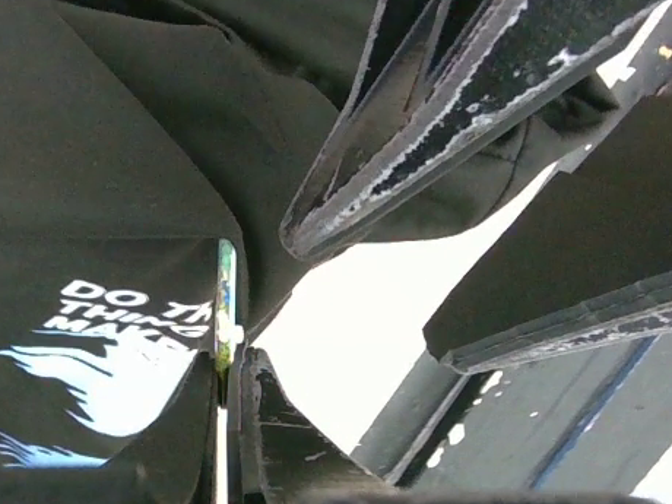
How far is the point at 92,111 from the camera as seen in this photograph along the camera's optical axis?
9.09 inches

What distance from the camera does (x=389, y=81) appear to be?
0.114 metres

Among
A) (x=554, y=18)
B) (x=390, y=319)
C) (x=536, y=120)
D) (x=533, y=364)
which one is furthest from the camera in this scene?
(x=533, y=364)

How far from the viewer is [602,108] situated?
26.5 centimetres

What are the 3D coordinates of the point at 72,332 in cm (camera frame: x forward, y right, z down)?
(25.6, -11.3, 3.4)

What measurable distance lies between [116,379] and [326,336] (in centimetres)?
10.0

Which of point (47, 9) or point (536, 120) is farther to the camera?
point (536, 120)

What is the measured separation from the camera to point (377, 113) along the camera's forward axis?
11.2 cm

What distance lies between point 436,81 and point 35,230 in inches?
7.64

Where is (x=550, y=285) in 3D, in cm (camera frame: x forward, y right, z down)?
(11.9, 3.7, 0.6)

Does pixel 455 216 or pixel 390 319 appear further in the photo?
pixel 390 319

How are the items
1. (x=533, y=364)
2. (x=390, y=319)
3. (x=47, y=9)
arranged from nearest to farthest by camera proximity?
(x=47, y=9) < (x=390, y=319) < (x=533, y=364)

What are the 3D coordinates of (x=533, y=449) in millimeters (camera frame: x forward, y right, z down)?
(349, 103, 105)

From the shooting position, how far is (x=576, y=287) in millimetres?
114

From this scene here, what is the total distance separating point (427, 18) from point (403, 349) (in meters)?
0.223

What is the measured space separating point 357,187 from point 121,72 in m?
0.164

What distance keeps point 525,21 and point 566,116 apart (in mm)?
193

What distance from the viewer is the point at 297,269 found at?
0.912ft

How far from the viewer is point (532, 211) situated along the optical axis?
13.7cm

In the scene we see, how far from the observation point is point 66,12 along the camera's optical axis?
222mm

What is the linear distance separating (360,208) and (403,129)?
1.5 centimetres

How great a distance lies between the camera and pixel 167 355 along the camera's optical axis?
0.267 m
